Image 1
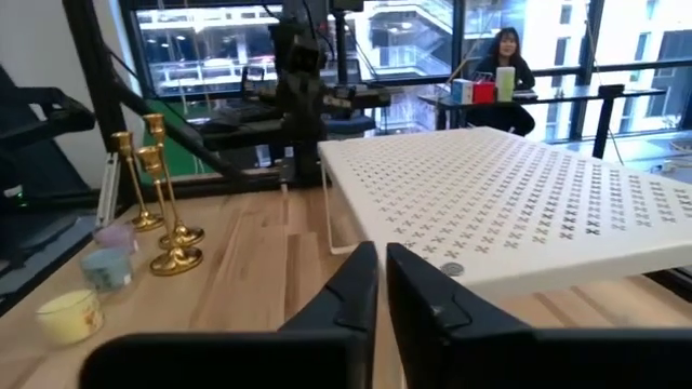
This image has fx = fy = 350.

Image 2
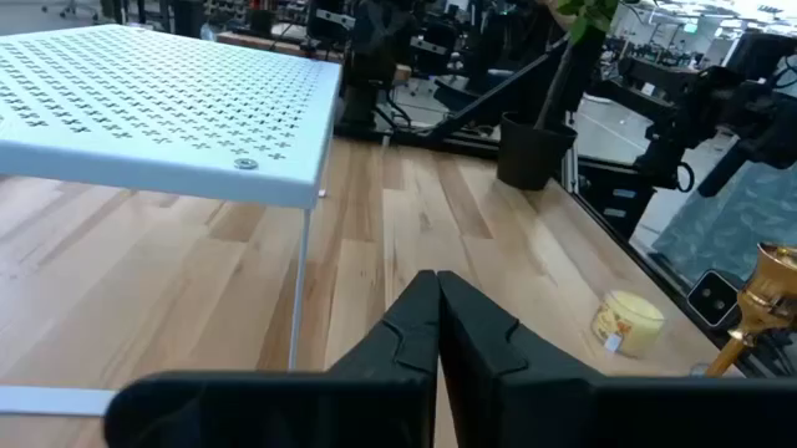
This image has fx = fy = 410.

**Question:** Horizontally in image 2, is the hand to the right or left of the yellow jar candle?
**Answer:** Left

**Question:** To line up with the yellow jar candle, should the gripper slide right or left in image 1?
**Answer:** Left

